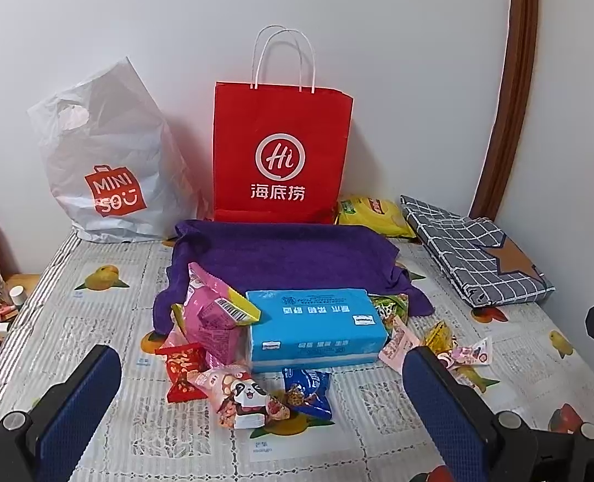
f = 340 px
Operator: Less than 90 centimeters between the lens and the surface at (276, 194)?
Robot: Yes.
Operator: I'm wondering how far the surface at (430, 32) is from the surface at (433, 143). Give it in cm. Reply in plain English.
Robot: Around 26.4 centimeters, point to point.
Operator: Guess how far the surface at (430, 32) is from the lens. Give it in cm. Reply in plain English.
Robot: Close to 58.4 centimeters.
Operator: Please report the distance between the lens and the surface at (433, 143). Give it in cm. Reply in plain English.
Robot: Around 73.0 centimeters.
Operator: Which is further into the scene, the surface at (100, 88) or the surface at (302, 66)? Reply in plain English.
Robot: The farther one is the surface at (302, 66).
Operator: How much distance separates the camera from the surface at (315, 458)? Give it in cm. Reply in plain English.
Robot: Roughly 27.1 centimeters.
